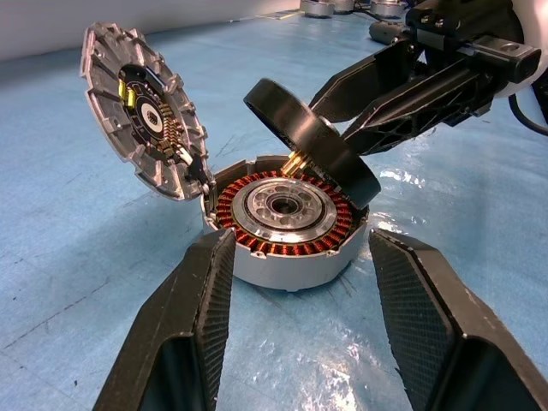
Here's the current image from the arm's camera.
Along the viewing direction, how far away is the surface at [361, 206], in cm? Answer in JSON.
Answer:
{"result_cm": 15.8}
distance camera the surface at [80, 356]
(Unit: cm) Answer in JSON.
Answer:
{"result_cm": 14.2}
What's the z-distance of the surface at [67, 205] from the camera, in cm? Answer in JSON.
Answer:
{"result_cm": 22.1}
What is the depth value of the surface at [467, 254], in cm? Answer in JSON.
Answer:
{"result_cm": 20.4}
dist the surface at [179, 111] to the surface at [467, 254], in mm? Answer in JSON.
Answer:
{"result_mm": 193}
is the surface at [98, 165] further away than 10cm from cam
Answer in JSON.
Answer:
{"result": true}
